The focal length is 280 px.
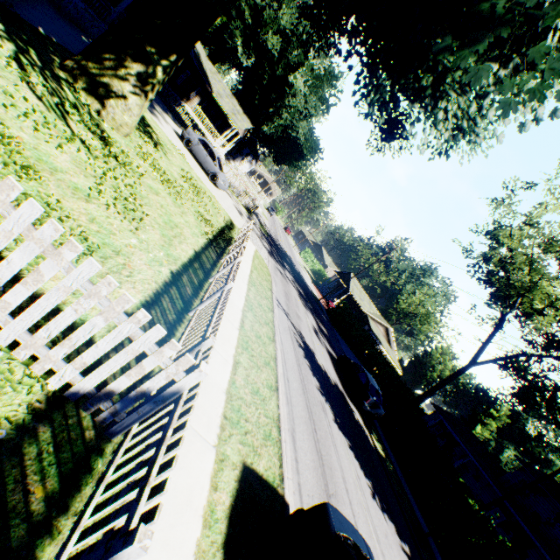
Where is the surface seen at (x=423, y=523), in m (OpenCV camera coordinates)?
(6.73, 11.46, 13.16)

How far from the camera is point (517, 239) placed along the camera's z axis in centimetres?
2425

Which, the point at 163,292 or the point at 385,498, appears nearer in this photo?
the point at 163,292

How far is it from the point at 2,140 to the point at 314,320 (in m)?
21.1

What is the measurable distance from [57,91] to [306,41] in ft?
57.8

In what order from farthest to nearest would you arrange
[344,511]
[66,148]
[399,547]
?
1. [399,547]
2. [344,511]
3. [66,148]

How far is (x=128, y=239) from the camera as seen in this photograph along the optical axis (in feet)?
21.0

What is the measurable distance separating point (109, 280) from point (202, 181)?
17463 mm

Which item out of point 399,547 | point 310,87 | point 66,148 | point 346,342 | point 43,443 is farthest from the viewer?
point 310,87

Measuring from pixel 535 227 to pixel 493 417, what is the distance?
48.2 meters

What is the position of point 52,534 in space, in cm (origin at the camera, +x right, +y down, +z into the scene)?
(-199, 222, 244)

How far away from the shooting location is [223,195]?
22688 mm

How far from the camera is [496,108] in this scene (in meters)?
5.18

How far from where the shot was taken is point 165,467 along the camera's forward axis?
2.35m

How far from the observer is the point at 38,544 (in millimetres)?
2334

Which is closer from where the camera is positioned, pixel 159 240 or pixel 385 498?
pixel 159 240

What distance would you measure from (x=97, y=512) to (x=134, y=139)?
1257 cm

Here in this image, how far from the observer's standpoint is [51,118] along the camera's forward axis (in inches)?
265

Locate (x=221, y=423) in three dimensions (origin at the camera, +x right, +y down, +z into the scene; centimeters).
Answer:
(-106, 263, 511)

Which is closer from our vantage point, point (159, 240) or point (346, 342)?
point (159, 240)

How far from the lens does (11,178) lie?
7.96ft

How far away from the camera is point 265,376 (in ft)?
26.3

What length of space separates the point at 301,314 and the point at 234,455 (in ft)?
50.0
